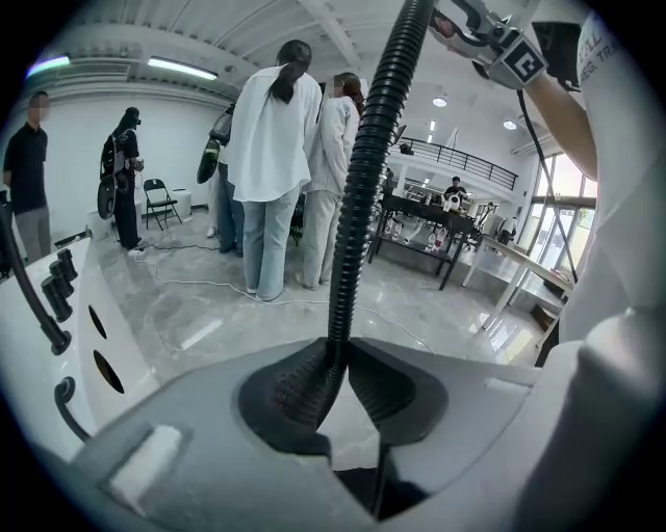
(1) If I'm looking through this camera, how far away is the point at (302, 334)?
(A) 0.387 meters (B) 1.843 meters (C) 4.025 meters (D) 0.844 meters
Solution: (D)
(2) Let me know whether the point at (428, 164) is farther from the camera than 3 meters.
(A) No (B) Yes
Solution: (B)
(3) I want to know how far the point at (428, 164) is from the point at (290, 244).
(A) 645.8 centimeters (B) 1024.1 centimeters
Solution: (A)
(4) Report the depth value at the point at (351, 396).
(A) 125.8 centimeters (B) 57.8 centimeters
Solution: (B)
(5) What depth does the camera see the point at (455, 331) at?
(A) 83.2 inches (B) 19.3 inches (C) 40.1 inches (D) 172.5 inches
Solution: (C)
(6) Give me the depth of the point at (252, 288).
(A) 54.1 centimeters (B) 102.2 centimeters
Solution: (B)
